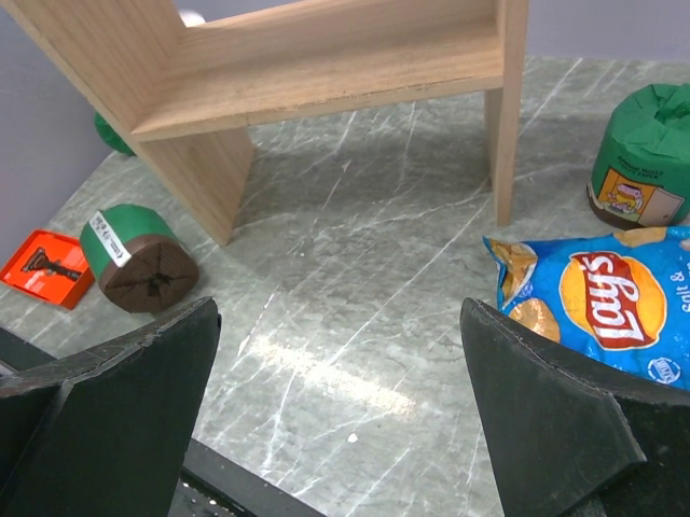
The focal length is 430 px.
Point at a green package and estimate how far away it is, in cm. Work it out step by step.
Pixel: (638, 187)
Edges: (638, 91), (638, 225)
Size in the image = 225 - 91 = 134 px
True size ≈ 14.0 cm
Depth = focal length × true size / size in the image = 430 × 14.0 / 134 = 44.9 cm
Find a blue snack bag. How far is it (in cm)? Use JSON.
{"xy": [609, 296], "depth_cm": 41.1}
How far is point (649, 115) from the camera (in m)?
0.413
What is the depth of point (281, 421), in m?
0.457
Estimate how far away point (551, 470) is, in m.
0.081
